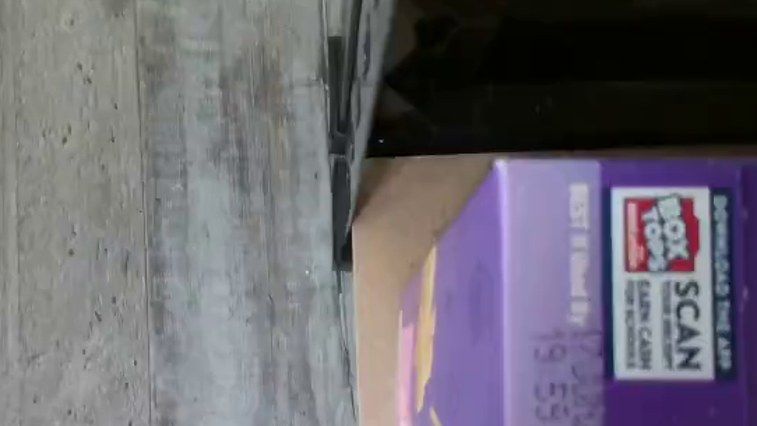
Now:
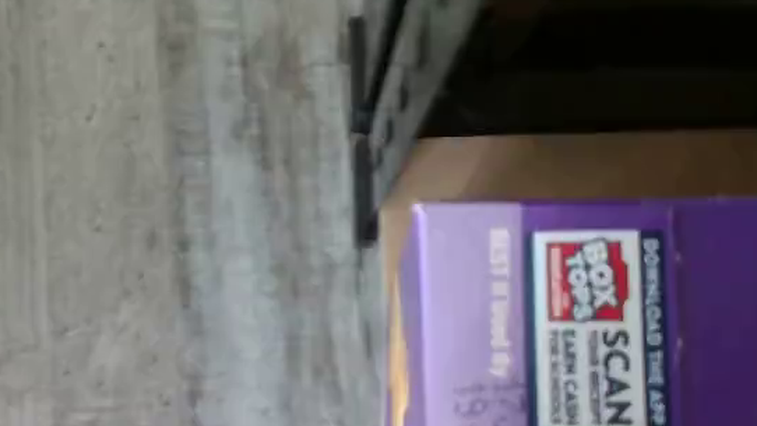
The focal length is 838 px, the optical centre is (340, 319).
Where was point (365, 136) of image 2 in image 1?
[342, 156]
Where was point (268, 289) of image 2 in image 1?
[244, 313]
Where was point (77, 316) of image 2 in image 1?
[47, 341]
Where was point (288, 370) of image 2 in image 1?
[264, 399]
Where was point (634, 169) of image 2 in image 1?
hidden
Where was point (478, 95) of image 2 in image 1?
[443, 109]
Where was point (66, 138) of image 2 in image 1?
[40, 161]
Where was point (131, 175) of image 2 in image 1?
[106, 197]
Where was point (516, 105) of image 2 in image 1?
[483, 119]
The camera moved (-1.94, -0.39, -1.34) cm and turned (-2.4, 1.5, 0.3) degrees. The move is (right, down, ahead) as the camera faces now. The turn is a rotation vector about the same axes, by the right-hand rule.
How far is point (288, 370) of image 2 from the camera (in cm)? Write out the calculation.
In image 1: (264, 399)
Lens distortion: small
Without the rotation = (264, 399) rotated by (2.4, -1.5, -0.3) degrees = (242, 364)
Parallax in x = 242 - 288 = -46 px
Pixels from centre = 242 - 340 = -98 px
Depth = (focal length * move right - pixels from centre * move ahead) / parallax = (838 * (-1.94) - (-98) * (-1.34)) / (-46) = (-1625.72 - 131.32) / (-46) = -1757.04 / (-46) = 38.2 cm
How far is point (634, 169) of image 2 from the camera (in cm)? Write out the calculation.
In image 1: hidden, so can't triangulate
Depth by eye: about 32.4 cm
